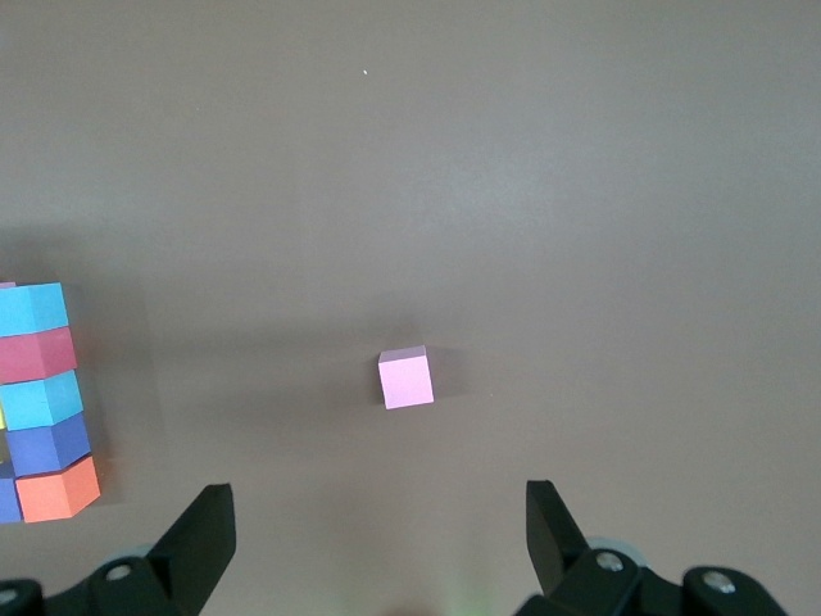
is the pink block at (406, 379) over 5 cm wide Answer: Yes.
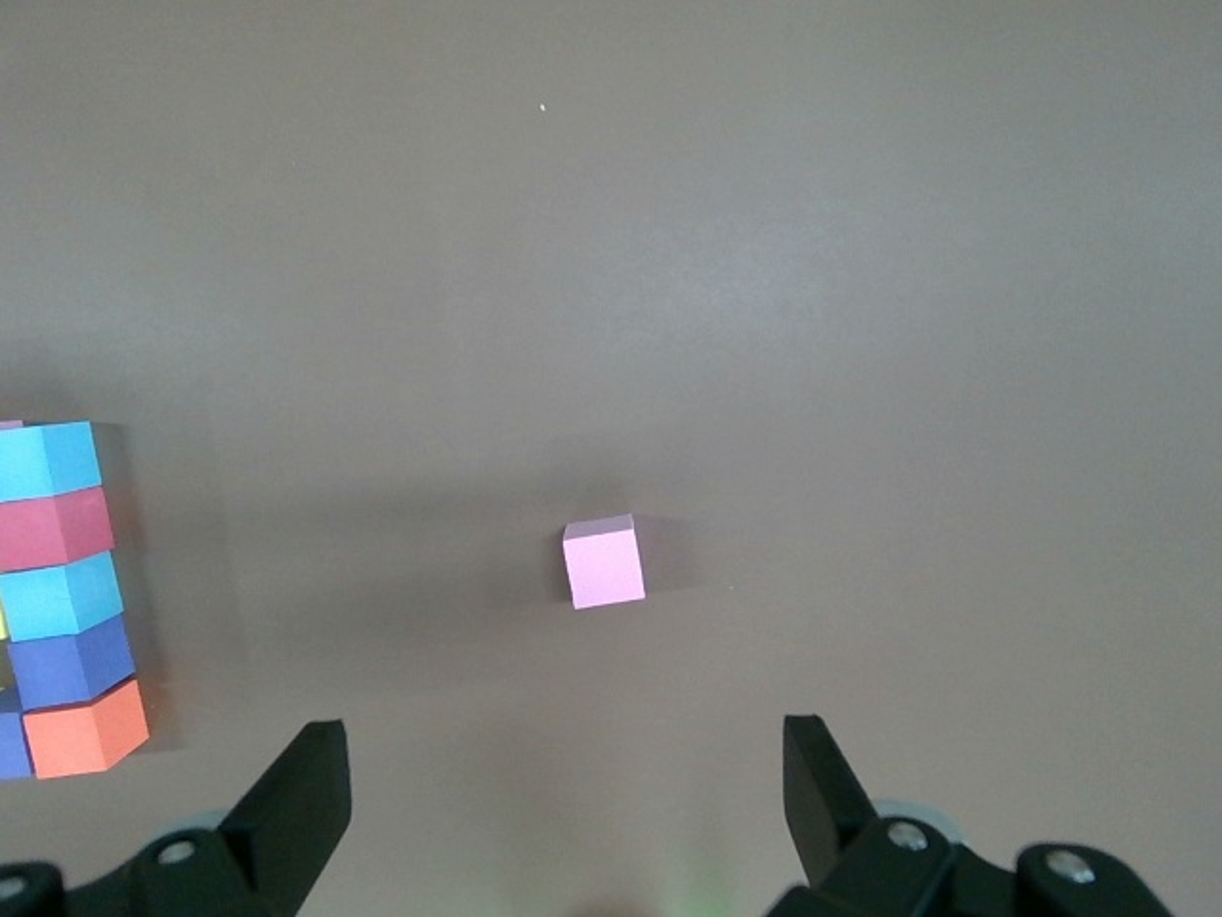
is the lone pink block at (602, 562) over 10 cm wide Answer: No.
